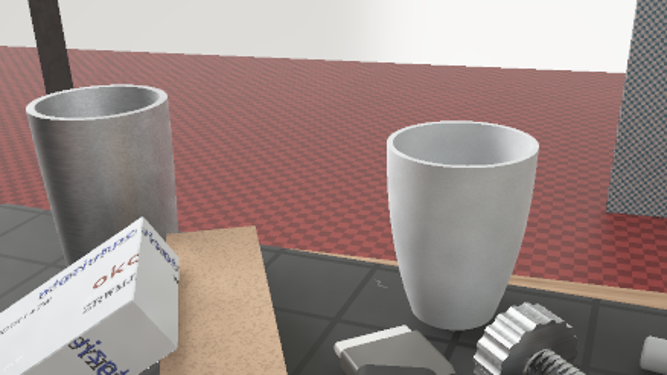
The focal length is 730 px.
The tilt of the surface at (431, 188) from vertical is 1°.
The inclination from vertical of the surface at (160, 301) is 31°.
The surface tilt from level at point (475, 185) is 89°.
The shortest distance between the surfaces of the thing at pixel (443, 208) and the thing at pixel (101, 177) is 11.4 centimeters.
